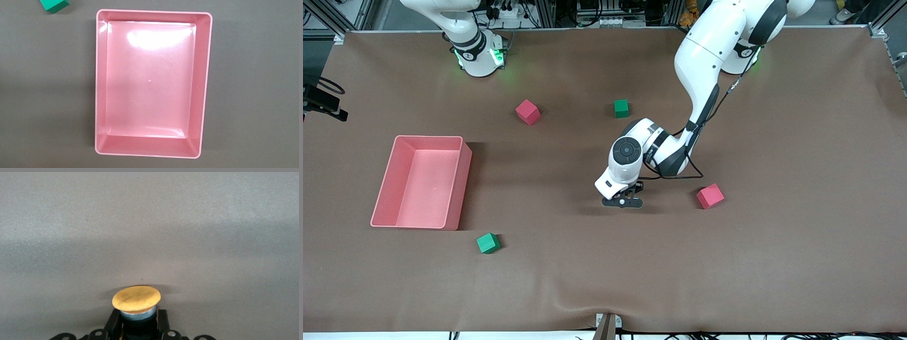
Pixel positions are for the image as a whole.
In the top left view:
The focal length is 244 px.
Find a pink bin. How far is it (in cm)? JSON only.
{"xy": [148, 153], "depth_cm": 56.8}
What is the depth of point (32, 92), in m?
0.639
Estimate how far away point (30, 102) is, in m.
0.644
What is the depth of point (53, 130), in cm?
65.5
